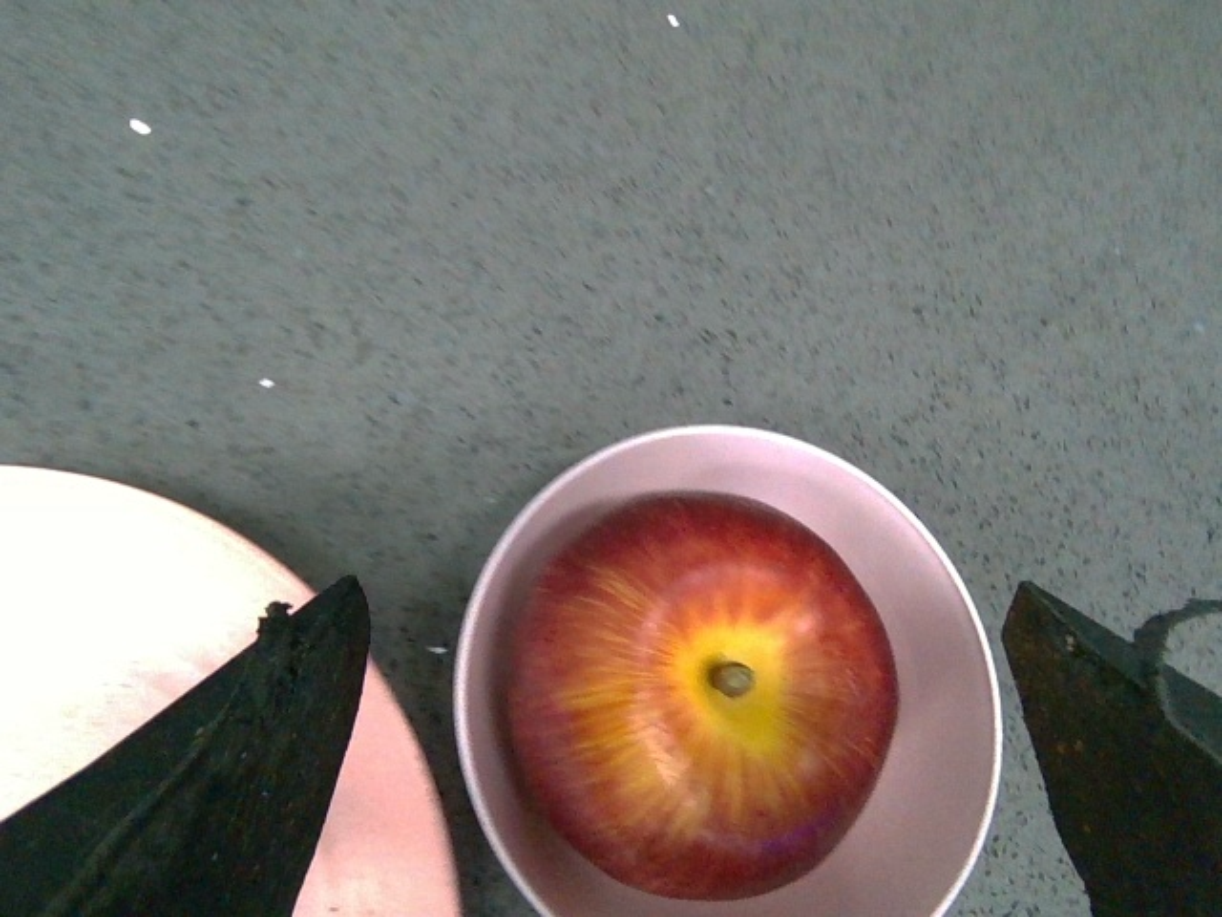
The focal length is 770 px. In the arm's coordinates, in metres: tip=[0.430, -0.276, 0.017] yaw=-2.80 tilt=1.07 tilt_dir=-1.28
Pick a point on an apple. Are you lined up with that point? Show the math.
Apple: pixel (701, 698)
Where the gripper would land if it went straight down: (639, 688)
Gap right in the picture ~ 0.011 m
Gap up in the picture ~ -0.001 m
Picture right, in the arm's axes = (cos(yaw), sin(yaw)) = (cos(-2.80), sin(-2.80)) = (-0.942, -0.335)
Picture up, in the arm's axes = (-sin(yaw), cos(yaw)) = (0.335, -0.942)
Move = gap right * picture right + gap up * picture up = 0.011 * (-0.942, -0.335) + (-0.001) * (0.335, -0.942) = (-0.011, -0.003) m
Goal = tip + move = (0.430, -0.276) + (-0.011, -0.003) = (0.419, -0.279) m
Length of the move = sqrt((-0.011)**2 + (-0.003)**2) = 0.011 m
Lined up (within 0.02 m)? 0.011 < 0.02, so yes
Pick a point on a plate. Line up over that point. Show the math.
Plate: pixel (134, 593)
Where the gripper would land if it went straight down: (639, 688)
Gap right in the picture ~ -0.115 m
Gap up in the picture ~ 0.030 m
Picture right, in the arm's axes = (cos(yaw), sin(yaw)) = (cos(-2.80), sin(-2.80)) = (-0.942, -0.335)
Picture up, in the arm's axes = (-sin(yaw), cos(yaw)) = (0.335, -0.942)
Move = gap right * picture right + gap up * picture up = -0.115 * (-0.942, -0.335) + 0.030 * (0.335, -0.942) = (0.118, 0.010) m
Goal = tip + move = (0.430, -0.276) + (0.118, 0.010) = (0.548, -0.266) m
Length of the move = sqrt(0.118**2 + 0.010**2) = 0.118 m
Already lined up (within 0.02 m)? 0.118 >= 0.02, so no
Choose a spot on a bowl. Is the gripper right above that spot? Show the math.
Bowl: pixel (905, 858)
Where the gripper would land if it went straight down: (639, 688)
Gap right in the picture ~ 0.066 m
Gap up in the picture ~ -0.023 m
Picture right, in the arm's axes = (cos(yaw), sin(yaw)) = (cos(-2.80), sin(-2.80)) = (-0.942, -0.335)
Picture up, in the arm's axes = (-sin(yaw), cos(yaw)) = (0.335, -0.942)
Move = gap right * picture right + gap up * picture up = 0.066 * (-0.942, -0.335) + (-0.023) * (0.335, -0.942) = (-0.070, 0.000) m
Goal = tip + move = (0.430, -0.276) + (-0.070, 0.000) = (0.360, -0.276) m
Length of the move = sqrt((-0.070)**2 + 0.000**2) = 0.070 m
Lined up (within 0.02 m)? 0.070 >= 0.02, so no
